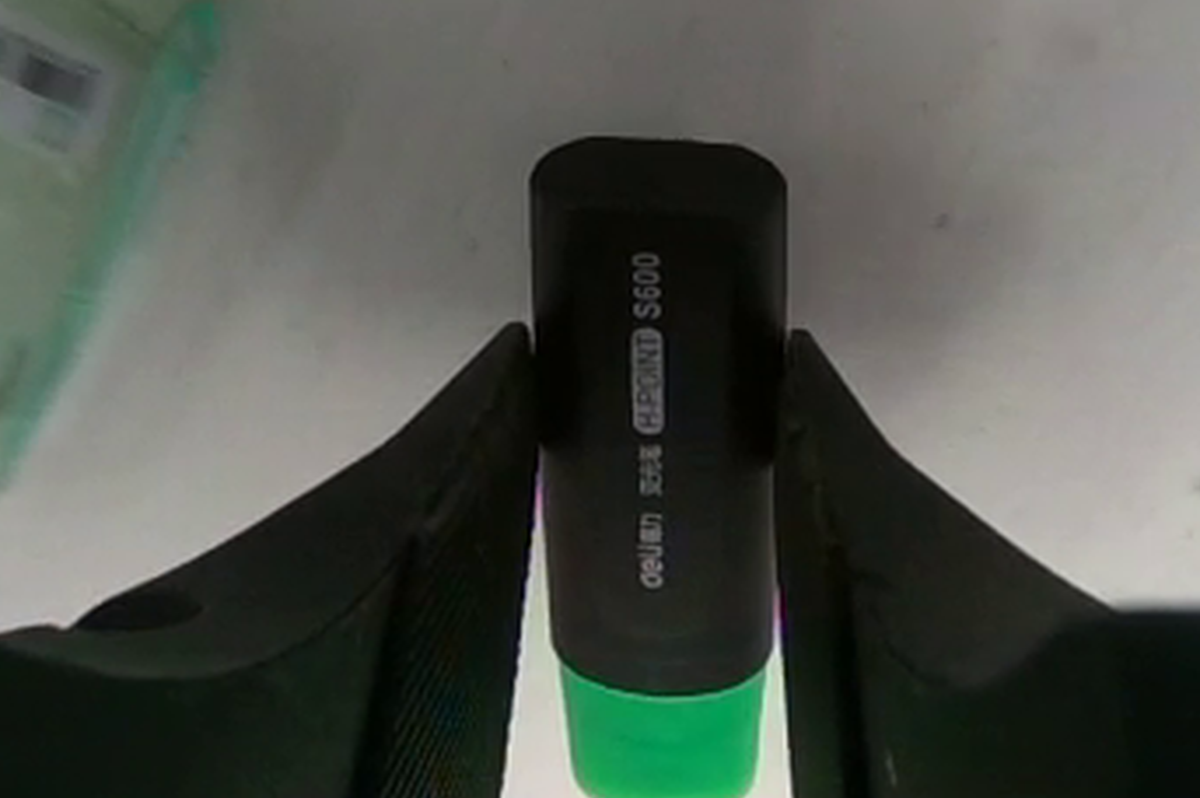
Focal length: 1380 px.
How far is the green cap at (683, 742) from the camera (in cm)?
16.3
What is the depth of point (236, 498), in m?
0.182
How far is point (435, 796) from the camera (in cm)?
8.6
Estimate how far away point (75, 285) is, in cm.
14.7
